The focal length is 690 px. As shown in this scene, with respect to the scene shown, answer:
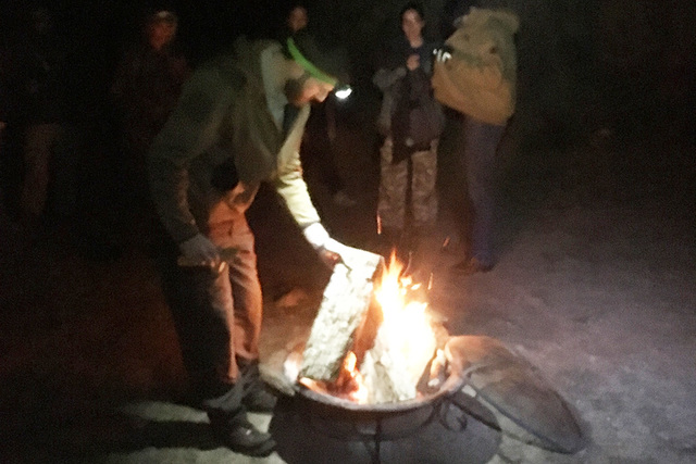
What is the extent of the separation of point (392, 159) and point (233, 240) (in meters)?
2.25

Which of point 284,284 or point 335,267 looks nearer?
point 335,267

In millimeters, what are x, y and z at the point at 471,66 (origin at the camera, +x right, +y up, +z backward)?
(884, 1184, -4906)

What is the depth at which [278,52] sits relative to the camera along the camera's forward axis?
2.85m

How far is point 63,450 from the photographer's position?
12.1 ft

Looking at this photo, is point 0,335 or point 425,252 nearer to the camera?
point 0,335

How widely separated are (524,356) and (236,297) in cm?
199

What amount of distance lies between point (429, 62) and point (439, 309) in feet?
6.09

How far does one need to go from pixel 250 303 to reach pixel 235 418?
1.99ft

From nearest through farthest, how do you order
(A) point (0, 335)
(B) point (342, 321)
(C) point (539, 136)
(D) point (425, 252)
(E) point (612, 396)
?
(B) point (342, 321) < (E) point (612, 396) < (A) point (0, 335) < (D) point (425, 252) < (C) point (539, 136)

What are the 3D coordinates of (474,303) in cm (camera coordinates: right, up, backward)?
(97, -55, -527)

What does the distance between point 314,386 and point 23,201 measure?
4406mm

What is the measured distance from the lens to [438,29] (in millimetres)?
5402

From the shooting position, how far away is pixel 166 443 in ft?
12.3

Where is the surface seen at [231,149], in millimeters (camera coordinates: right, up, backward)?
(-515, 364, -3020)

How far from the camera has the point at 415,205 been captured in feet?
18.2

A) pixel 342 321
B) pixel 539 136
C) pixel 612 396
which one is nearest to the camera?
pixel 342 321

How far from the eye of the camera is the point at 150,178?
2836 millimetres

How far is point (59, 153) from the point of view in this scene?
6.03 m

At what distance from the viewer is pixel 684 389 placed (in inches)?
165

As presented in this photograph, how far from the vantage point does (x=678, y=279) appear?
5695 mm

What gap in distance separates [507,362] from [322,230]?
1472 millimetres
